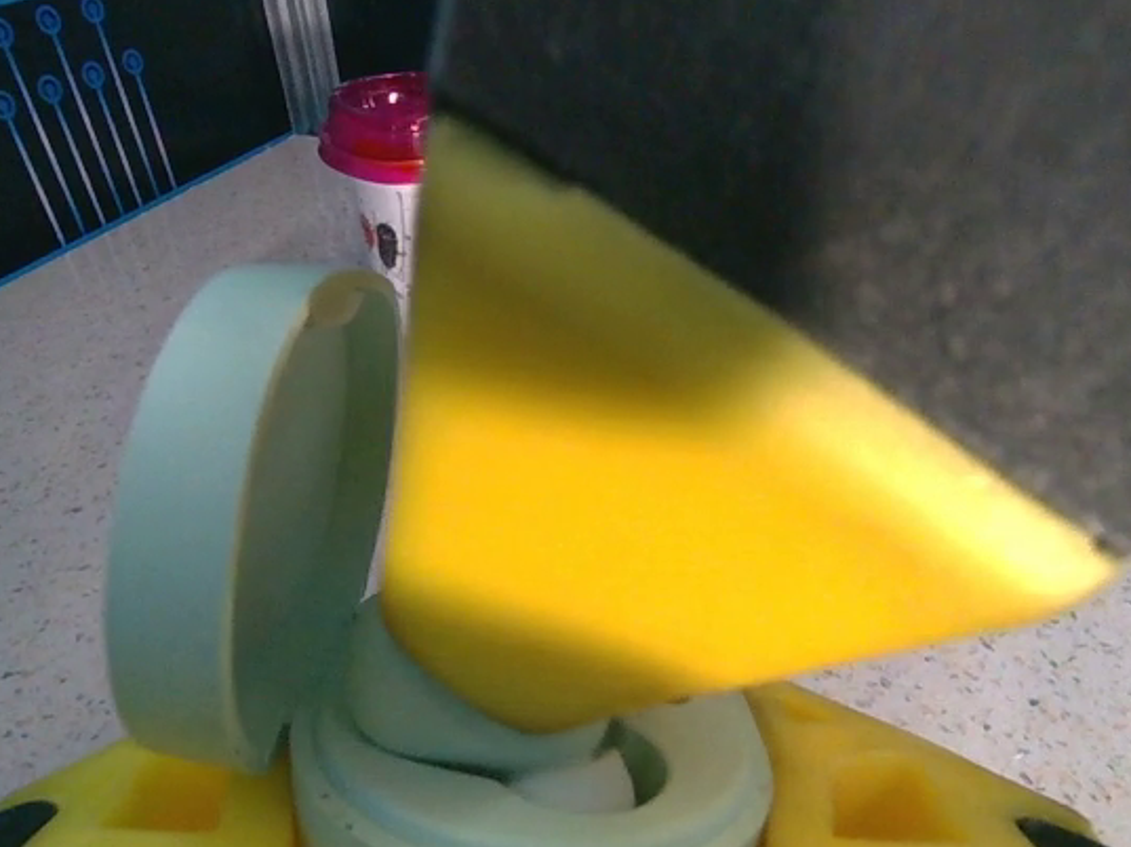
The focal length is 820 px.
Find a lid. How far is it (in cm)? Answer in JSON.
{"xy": [255, 458], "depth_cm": 5.1}
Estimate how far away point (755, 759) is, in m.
0.063
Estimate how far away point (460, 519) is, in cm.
4.4
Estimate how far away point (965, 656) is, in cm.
24.5
